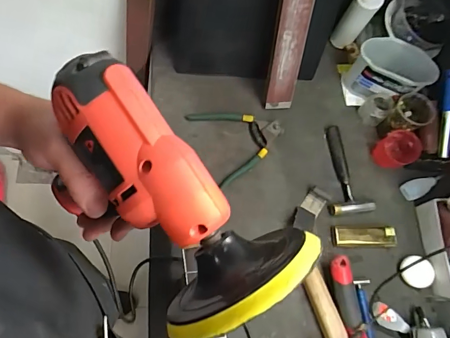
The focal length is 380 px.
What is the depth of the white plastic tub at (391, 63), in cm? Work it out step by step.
Opposite edges: (342, 80), (439, 70)
True span ≈ 19.1 cm
Apparent span = √((439 - 342)² + (80 - 70)²) = 98 px
Distance = focal length × true span / apparent span = 380 × 19.1 / 98 = 74.1 cm
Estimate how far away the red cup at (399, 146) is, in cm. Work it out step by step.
Opposite edges: (371, 149), (422, 149)
True span ≈ 9.8 cm
Apparent span = 422 - 371 = 51 px
Distance = focal length × true span / apparent span = 380 × 9.8 / 51 = 73.0 cm
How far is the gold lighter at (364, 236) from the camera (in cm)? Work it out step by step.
Opposite edges: (332, 236), (396, 236)
True span ≈ 11.8 cm
Apparent span = 396 - 332 = 64 px
Distance = focal length × true span / apparent span = 380 × 11.8 / 64 = 70.1 cm
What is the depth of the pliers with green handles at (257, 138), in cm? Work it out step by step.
Opposite edges: (187, 114), (224, 188)
True span ≈ 16.6 cm
Apparent span = √((224 - 187)² + (188 - 114)²) = 83 px
Distance = focal length × true span / apparent span = 380 × 16.6 / 83 = 76.0 cm
